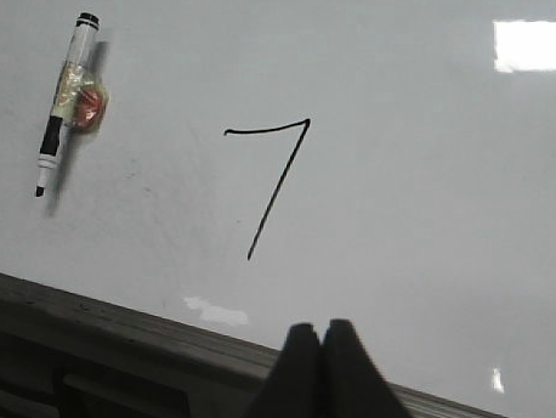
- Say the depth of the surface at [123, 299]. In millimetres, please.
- About 404 mm.
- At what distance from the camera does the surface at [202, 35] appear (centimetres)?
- About 43 cm.
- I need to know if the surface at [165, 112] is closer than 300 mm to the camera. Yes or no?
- No.
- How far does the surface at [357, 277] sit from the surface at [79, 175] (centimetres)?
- About 23 cm.
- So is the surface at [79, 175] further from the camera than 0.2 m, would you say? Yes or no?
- Yes.
